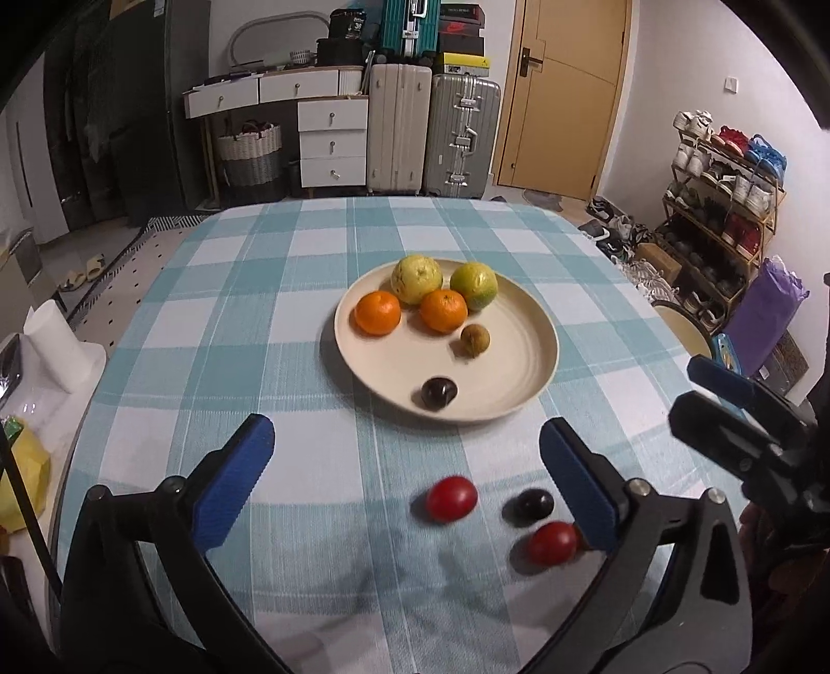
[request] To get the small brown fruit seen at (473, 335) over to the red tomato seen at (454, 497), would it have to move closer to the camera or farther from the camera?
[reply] closer
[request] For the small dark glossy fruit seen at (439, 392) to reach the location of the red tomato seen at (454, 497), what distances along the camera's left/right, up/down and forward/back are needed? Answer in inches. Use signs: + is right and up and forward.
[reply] 0.2, -2.1, -2.3
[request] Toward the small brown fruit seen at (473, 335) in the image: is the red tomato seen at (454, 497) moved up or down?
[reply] up
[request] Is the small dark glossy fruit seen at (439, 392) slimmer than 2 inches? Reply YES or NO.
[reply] YES
